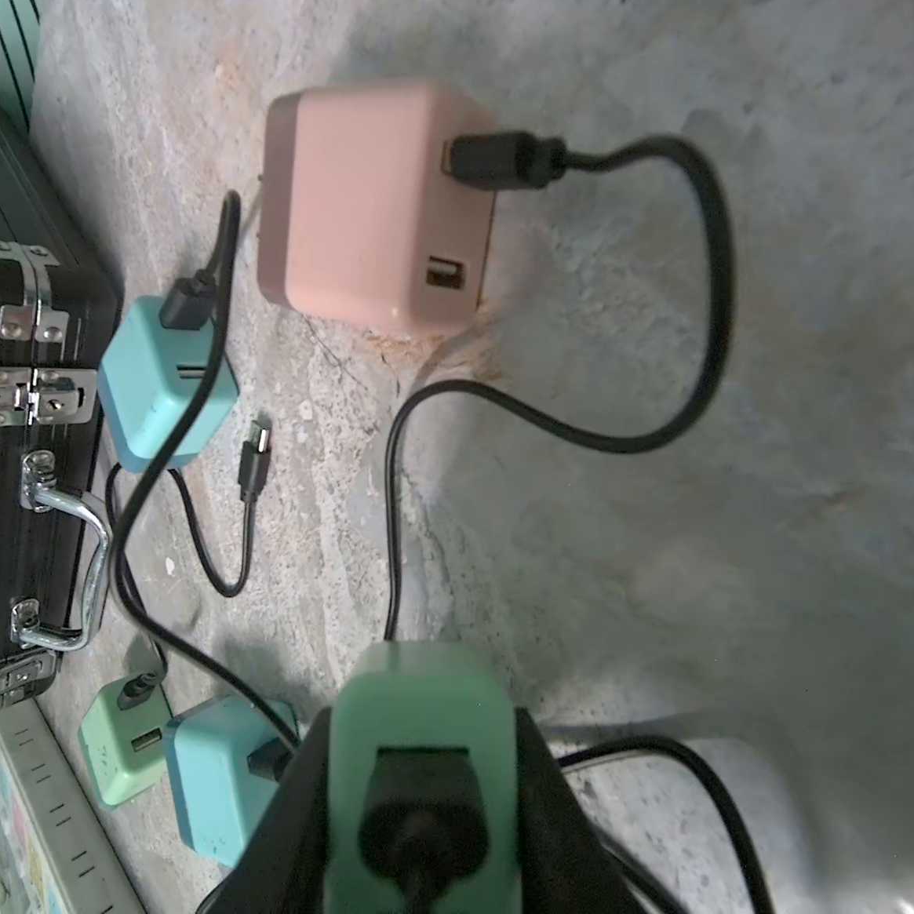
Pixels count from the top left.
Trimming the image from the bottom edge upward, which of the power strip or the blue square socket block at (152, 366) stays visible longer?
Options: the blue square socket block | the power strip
the blue square socket block
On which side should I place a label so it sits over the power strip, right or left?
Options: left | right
left
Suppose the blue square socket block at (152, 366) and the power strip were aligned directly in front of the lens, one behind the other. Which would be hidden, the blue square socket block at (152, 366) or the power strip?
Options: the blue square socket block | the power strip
the power strip
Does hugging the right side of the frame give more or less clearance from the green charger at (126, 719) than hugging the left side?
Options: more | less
more
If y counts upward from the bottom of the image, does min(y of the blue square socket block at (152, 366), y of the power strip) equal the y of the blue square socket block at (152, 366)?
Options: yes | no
no
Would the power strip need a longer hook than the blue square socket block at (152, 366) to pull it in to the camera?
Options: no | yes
yes
